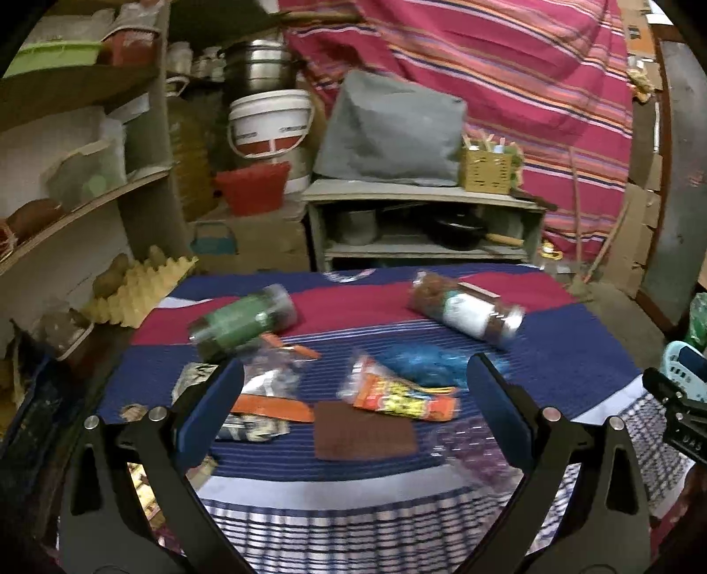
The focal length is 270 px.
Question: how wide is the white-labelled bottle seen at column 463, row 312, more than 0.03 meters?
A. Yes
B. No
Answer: A

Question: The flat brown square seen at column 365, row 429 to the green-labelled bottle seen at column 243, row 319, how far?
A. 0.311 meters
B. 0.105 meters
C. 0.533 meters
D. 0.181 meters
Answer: D

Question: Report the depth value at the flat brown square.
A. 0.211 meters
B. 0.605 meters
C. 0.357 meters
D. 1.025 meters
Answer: A

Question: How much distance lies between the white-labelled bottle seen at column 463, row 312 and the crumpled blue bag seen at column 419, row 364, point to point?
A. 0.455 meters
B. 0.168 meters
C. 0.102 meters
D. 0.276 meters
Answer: C

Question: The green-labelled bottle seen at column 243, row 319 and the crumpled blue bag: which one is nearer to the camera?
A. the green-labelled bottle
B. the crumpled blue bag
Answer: B

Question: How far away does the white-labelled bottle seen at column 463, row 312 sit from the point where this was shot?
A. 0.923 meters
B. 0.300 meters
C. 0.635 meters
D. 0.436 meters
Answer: B

